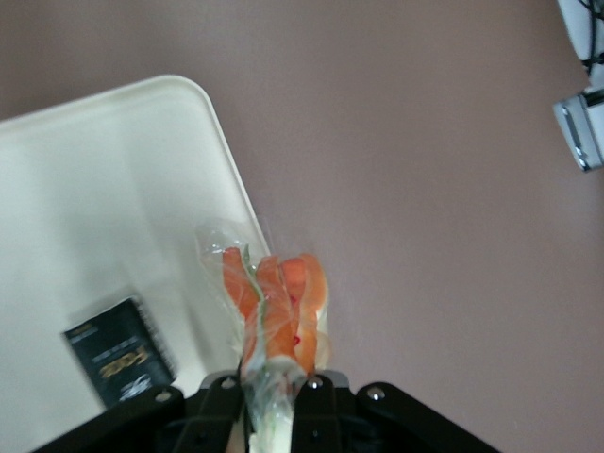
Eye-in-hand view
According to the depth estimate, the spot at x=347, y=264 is 33.0 centimetres from the camera.
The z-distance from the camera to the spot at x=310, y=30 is 33.9 centimetres.
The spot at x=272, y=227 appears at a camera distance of 32.0 centimetres.
